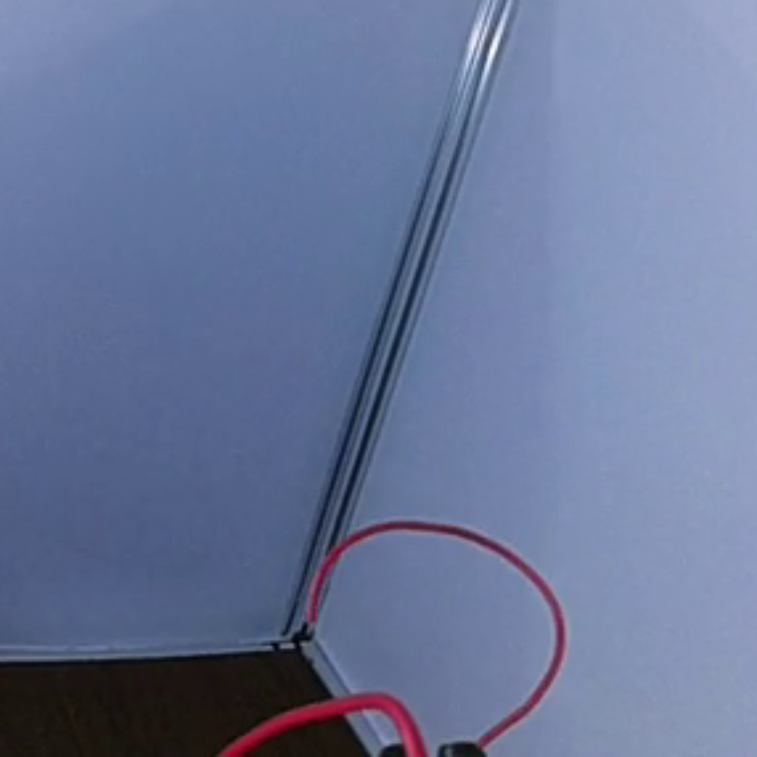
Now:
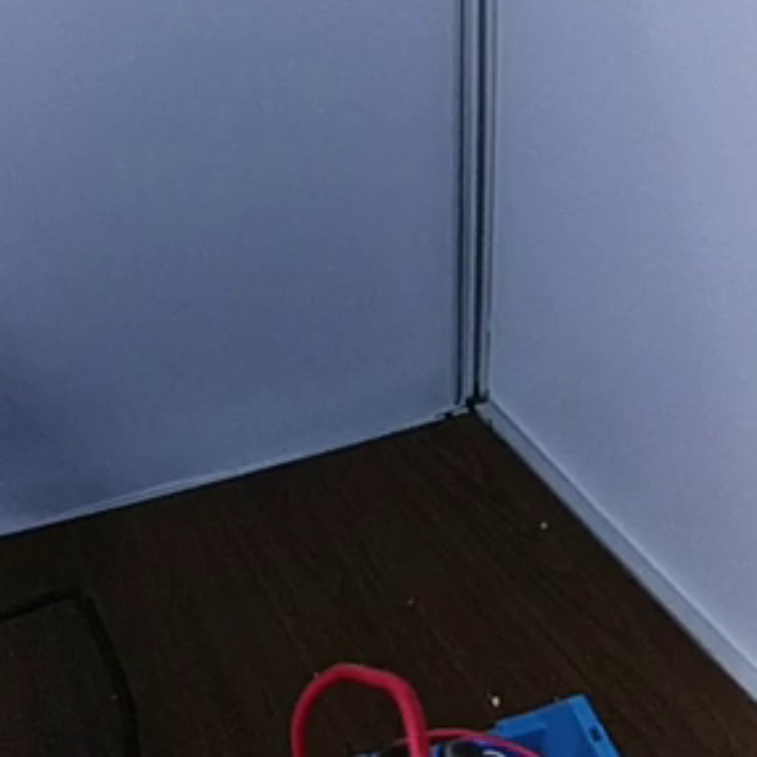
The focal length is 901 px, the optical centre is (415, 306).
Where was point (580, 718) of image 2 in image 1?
out of view
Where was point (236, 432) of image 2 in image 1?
[84, 617]
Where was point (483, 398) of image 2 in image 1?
[308, 636]
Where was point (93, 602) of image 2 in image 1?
out of view
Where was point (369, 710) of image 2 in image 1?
out of view
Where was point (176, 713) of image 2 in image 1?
out of view
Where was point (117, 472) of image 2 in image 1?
out of view
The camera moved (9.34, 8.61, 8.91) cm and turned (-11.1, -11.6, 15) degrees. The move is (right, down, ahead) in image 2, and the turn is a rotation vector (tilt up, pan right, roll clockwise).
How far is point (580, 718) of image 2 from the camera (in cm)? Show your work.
Match in image 1: out of view, so can't triangulate
Depth by eye ≈ 50.5 cm
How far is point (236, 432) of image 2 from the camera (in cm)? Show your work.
Match in image 1: (84, 617)
Lens distortion: too large to triangulate
Depth by eye ≈ 94.7 cm
